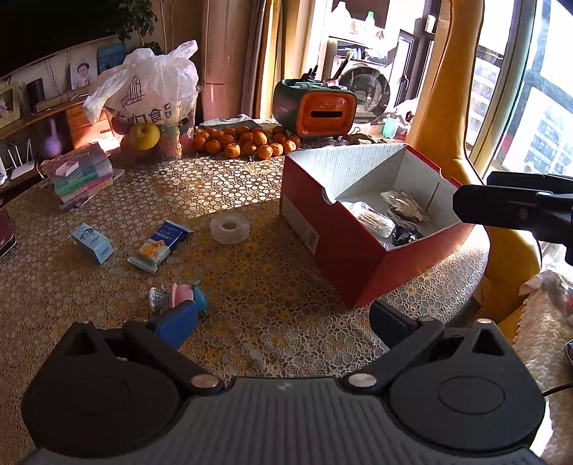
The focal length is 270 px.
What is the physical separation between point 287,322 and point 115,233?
0.975 feet

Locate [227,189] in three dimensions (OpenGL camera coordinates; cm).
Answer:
(-10.1, 8.8, -47.3)

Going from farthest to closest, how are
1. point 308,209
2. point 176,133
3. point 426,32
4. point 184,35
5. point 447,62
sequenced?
point 426,32
point 184,35
point 447,62
point 176,133
point 308,209

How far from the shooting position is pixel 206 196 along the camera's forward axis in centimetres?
45.2

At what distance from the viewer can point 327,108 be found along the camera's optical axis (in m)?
0.611

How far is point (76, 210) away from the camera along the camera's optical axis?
39.3 centimetres

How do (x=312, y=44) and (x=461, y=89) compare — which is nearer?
(x=461, y=89)

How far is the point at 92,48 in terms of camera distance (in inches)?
41.34

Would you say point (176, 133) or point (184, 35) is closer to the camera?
point (176, 133)

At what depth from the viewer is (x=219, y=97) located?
1528 mm

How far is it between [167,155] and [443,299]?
1.939ft

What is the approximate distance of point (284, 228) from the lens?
412 millimetres

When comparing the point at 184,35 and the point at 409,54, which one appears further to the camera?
the point at 409,54

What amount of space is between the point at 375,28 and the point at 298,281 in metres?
2.076

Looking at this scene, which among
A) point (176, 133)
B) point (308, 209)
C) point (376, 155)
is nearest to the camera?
point (308, 209)

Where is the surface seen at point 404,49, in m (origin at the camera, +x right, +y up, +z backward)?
(1.124, 1.748, -1.842)

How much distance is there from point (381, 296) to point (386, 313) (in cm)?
24.3

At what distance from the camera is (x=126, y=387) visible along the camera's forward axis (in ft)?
0.163

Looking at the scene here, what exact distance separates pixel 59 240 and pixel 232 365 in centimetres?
35.9

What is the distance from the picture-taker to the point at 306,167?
396 mm

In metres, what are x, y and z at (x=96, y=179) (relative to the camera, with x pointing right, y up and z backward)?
(-0.362, 0.115, -0.418)

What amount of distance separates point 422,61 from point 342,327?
2853mm

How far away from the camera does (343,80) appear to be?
5.223 feet
